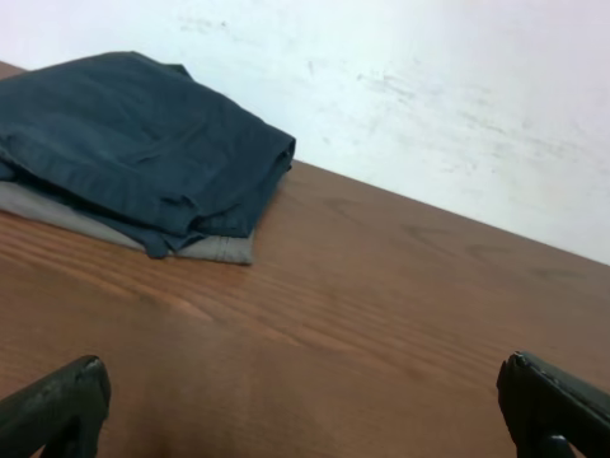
From where the picture was taken, the surface at [542, 367] is about 0.083 m away.
The Euclidean distance from the surface at [19, 121] to the surface at [542, 367] measures 0.397 m.
Of the surface at [267, 305] and the surface at [366, 42], the one sitting further away is the surface at [366, 42].
